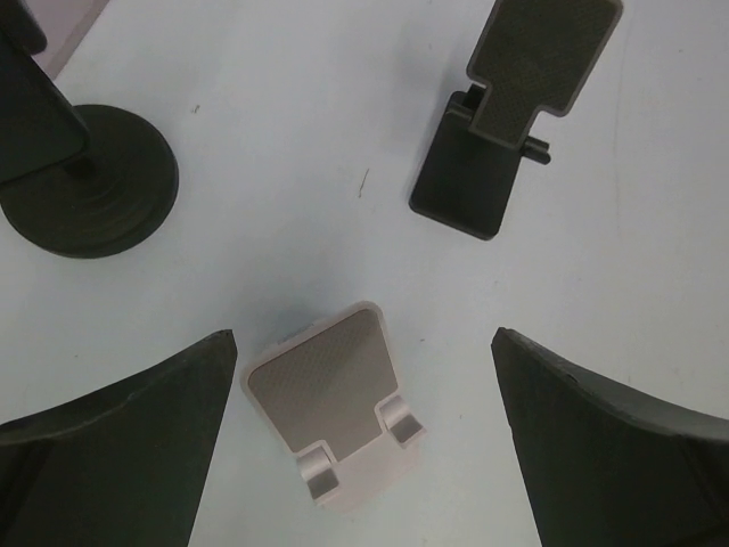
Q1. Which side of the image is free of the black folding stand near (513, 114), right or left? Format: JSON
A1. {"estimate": "left"}

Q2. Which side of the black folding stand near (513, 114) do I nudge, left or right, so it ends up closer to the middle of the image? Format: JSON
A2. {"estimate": "right"}

